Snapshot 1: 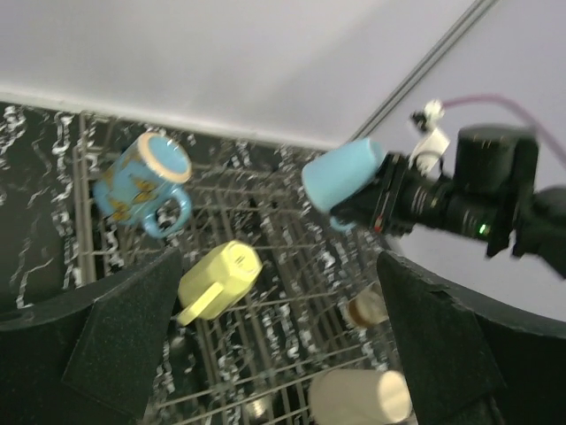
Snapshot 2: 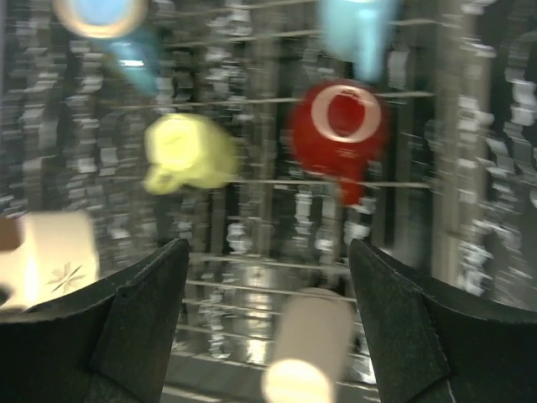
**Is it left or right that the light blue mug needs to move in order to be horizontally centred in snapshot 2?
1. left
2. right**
1. left

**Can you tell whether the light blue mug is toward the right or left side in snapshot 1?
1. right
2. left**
2. left

